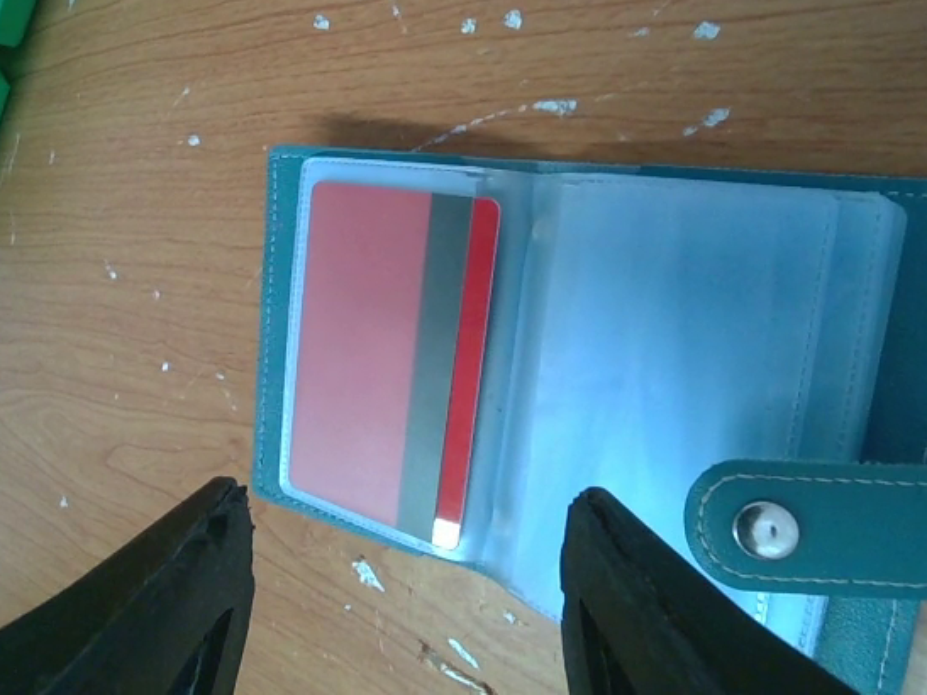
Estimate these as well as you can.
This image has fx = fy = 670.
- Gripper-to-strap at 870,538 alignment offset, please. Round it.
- right 3 inches and down 0 inches
